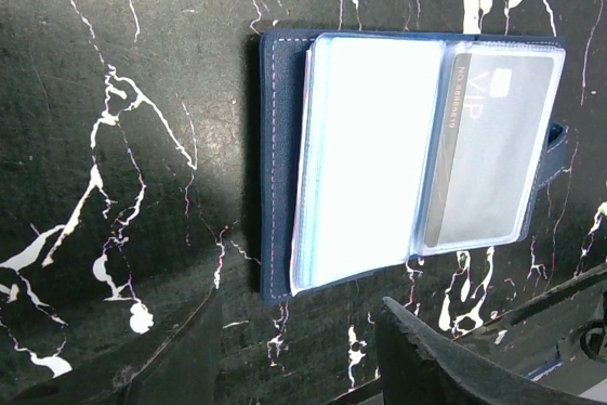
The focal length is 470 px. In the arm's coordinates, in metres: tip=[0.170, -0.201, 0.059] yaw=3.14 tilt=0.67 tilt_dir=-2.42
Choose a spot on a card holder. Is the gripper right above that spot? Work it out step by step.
Card holder: at (331, 188)
Going straight down, the gripper lands at: (237, 247)
Gap right in the picture: about 0.034 m
Gap up in the picture: about 0.022 m
Picture right, in the arm's axes = (cos(yaw), sin(yaw)) = (cos(3.14), sin(3.14)) = (-1.000, 0.002)
Picture up, in the arm's axes = (-sin(yaw), cos(yaw)) = (-0.002, -1.000)
Move = gap right * picture right + gap up * picture up = 0.034 * (-1.000, 0.002) + 0.022 * (-0.002, -1.000) = (-0.034, -0.022) m
Goal = tip + move = (0.170, -0.201) + (-0.034, -0.022) = (0.136, -0.223) m
Distance to move = sqrt((-0.034)^2 + (-0.022)^2) = 0.040 m
Lined up (within 0.02 m)? 0.040 >= 0.02, so no
